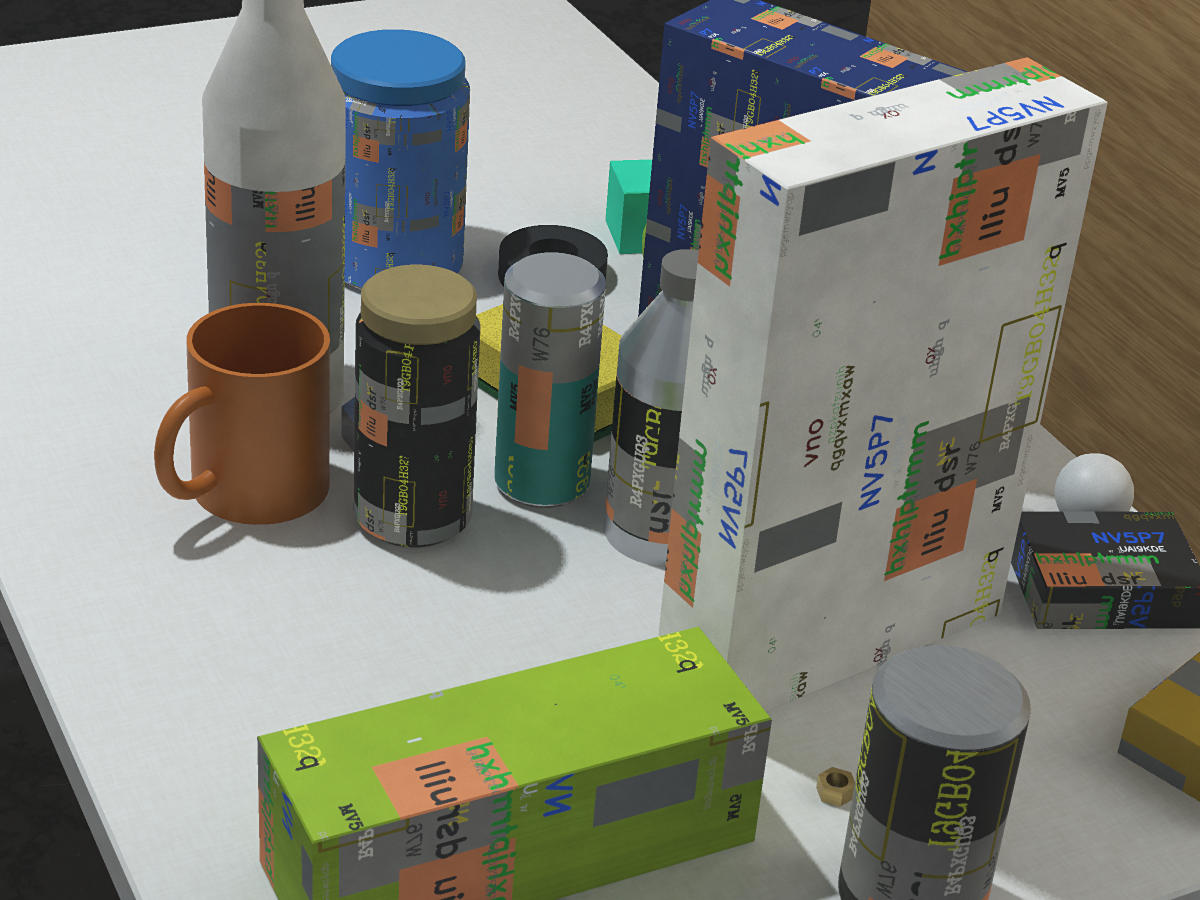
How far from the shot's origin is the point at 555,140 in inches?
63.79

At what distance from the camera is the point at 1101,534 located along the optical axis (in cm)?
121.6

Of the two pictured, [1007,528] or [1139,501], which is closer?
[1007,528]

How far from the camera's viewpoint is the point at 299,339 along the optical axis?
48.49 inches

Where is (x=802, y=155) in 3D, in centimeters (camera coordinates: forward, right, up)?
(96.6, 8.5, 12.4)

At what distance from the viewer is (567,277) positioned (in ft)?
3.907

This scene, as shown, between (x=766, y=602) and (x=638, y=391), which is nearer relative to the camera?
(x=766, y=602)

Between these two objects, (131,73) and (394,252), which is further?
(131,73)

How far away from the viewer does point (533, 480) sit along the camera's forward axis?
1.235 m

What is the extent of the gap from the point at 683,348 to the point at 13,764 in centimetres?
125.3

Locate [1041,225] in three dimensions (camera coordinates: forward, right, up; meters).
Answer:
(1.051, 0.202, 0.103)

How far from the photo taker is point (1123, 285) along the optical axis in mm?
1797

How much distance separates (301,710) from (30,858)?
1.087 meters

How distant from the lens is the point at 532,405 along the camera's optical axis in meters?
1.209

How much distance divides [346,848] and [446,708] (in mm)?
88

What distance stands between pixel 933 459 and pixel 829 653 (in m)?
0.111

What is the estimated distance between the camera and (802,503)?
1.053 m

